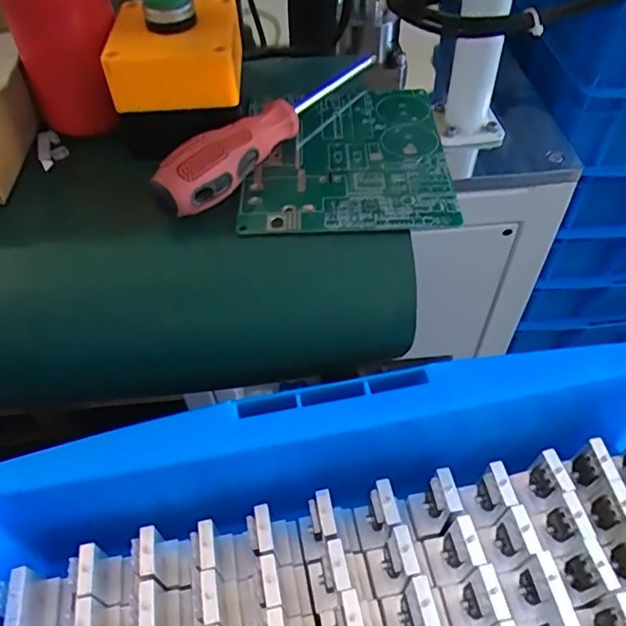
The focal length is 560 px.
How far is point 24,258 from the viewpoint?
317 mm

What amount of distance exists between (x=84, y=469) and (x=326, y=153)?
228 millimetres

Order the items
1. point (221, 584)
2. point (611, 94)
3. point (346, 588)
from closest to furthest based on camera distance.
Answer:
point (346, 588)
point (221, 584)
point (611, 94)

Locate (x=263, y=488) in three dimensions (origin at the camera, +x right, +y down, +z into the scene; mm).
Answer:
(-28, 99, 313)

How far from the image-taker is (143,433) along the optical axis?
298 mm

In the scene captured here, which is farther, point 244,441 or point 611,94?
point 611,94

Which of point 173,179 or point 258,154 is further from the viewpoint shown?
point 258,154

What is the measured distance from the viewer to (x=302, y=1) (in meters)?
0.506

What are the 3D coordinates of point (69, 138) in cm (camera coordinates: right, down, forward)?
(-15.8, -11.4, 36.2)

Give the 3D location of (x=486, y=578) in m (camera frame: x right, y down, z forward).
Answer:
(0.087, 0.133, 0.279)

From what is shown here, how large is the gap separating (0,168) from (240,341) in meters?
0.185

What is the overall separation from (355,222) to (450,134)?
0.892ft

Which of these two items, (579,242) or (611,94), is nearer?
(611,94)

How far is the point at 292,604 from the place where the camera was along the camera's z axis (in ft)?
0.974

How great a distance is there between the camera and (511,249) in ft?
1.873

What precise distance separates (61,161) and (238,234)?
14.6cm

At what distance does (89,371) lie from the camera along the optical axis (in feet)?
1.131

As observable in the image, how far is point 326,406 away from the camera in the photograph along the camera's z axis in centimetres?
30.4

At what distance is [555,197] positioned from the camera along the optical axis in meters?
0.516

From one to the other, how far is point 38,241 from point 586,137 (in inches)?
25.20

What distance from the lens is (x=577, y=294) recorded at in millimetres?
913

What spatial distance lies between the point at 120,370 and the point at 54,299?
5.7cm

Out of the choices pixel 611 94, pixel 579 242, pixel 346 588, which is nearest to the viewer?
pixel 346 588
